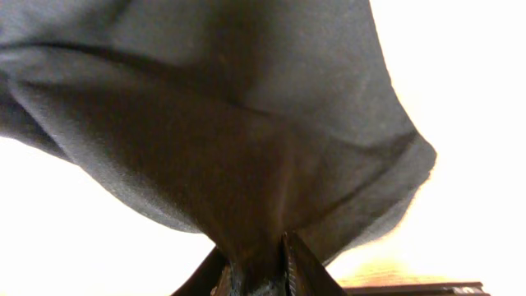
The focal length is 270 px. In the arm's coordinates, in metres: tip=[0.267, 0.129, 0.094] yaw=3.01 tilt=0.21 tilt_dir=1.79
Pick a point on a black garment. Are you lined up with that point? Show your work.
Black garment: at (216, 103)
Spot straight below the gripper: (250, 107)
Offset right in the image ≈ -0.022 m
Offset up in the image ≈ 0.003 m
Image right, in the arm's axes = (cos(yaw), sin(yaw)) = (cos(3.01), sin(3.01)) = (-0.991, 0.131)
Image up, in the arm's axes = (-sin(yaw), cos(yaw)) = (-0.131, -0.991)
Move = offset right × image right + offset up × image up = -0.022 × (-0.991, 0.131) + 0.003 × (-0.131, -0.991) = (0.021, -0.006) m
New position = tip + move = (0.267, 0.129) + (0.021, -0.006) = (0.288, 0.123) m
Length of the move = √(0.021² + (-0.006)²) = 0.022 m
Lined up (within 0.02 m)? 0.022 ≥ 0.02, so no
